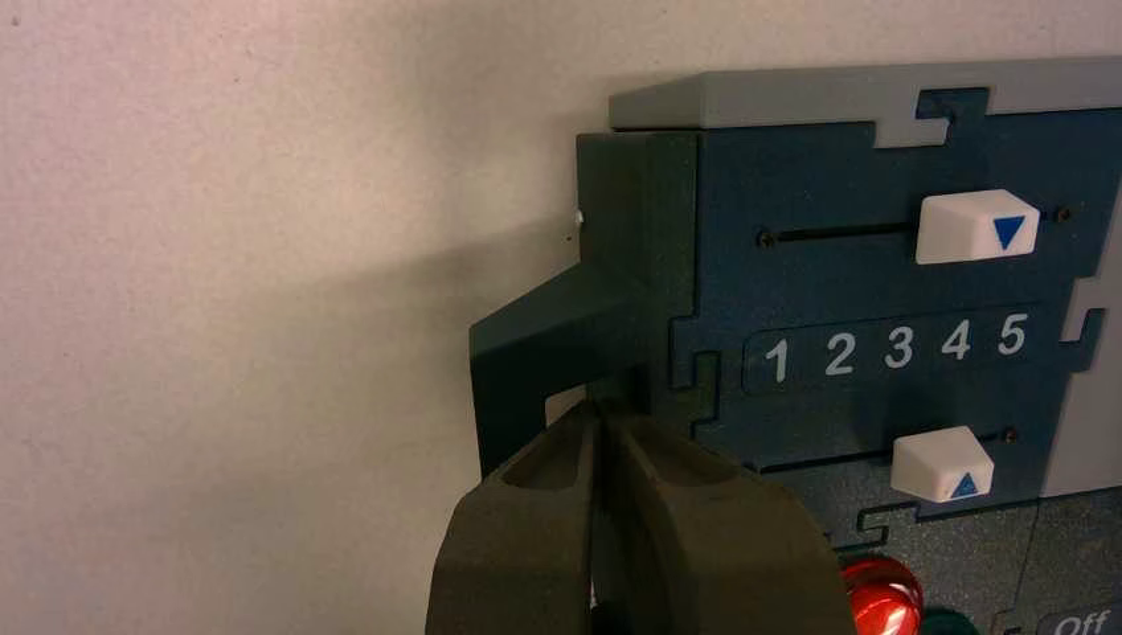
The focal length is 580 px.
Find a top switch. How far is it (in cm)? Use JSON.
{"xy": [975, 224], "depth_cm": 11.4}
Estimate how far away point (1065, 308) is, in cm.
14.0
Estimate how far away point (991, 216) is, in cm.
11.4
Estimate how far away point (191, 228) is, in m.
0.178
